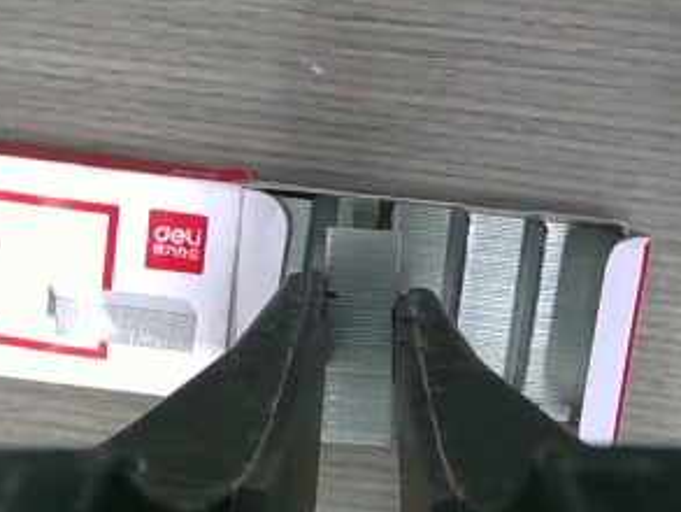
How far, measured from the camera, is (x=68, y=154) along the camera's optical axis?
162 millimetres

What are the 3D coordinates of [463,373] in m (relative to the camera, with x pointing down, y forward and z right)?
(0.013, 0.104, 0.014)

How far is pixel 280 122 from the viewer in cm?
15.9

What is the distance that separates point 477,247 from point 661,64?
0.044 metres

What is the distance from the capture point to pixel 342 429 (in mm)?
163

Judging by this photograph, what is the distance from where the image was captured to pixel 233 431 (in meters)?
0.087

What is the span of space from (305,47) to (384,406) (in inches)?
2.51

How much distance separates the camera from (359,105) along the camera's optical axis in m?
0.157

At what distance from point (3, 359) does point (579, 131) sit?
0.108m

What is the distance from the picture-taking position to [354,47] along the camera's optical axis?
0.156m

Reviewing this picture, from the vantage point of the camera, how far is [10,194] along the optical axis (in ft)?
0.511

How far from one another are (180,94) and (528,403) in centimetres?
9.2

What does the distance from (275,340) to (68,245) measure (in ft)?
0.185

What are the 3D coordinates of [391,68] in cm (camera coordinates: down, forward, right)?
(-3.2, 15.6, 0.9)

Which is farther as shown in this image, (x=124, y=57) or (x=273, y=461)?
(x=124, y=57)

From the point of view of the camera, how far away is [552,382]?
0.523 ft

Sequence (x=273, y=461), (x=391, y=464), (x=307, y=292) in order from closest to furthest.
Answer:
(x=273, y=461)
(x=307, y=292)
(x=391, y=464)

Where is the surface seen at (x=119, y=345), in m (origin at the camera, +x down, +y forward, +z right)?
(0.015, 0.159, -0.038)

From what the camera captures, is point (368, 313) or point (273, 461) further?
point (368, 313)

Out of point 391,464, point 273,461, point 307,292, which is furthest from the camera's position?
point 391,464

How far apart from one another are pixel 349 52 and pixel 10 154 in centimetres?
6.1

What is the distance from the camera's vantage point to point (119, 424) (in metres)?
0.173
